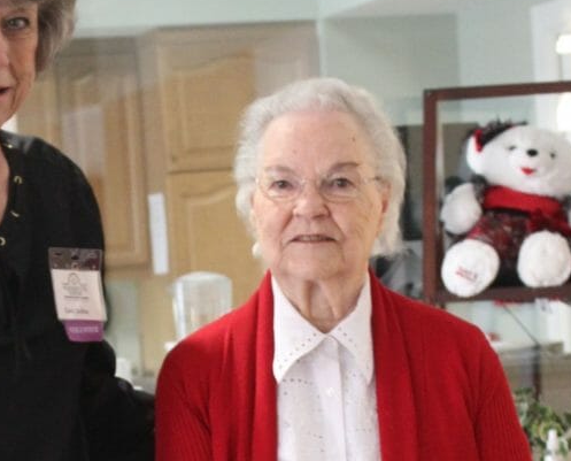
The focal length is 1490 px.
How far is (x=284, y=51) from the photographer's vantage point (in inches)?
141

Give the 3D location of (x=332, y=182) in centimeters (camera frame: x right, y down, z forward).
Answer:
(6, -6, 196)

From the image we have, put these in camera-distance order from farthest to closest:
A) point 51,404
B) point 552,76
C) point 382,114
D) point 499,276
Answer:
1. point 552,76
2. point 499,276
3. point 382,114
4. point 51,404

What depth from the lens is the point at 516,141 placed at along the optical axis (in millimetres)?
3204

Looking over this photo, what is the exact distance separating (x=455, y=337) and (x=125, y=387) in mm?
453

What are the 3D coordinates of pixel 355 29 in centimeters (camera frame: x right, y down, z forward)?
(17, -48, 361)

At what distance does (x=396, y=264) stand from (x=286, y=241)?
5.26 ft

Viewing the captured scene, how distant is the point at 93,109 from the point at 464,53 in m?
0.92

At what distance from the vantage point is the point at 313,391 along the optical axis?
197cm

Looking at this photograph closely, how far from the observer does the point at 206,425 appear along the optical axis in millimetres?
1951

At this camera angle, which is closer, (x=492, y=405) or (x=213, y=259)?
(x=492, y=405)

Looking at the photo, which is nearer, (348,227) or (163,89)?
(348,227)

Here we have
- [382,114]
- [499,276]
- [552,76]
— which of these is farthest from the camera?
[552,76]

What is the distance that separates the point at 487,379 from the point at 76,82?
1692 mm

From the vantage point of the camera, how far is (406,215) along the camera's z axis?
3.55 metres

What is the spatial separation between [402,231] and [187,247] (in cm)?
51

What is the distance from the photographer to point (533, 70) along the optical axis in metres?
3.70

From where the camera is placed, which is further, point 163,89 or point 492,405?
point 163,89

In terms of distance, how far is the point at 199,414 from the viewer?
1.96 metres

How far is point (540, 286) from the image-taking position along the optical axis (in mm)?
3142

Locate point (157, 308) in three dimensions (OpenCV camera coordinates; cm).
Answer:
(-30, 18, 345)

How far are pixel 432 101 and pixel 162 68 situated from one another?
0.74 meters

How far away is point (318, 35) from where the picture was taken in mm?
3589
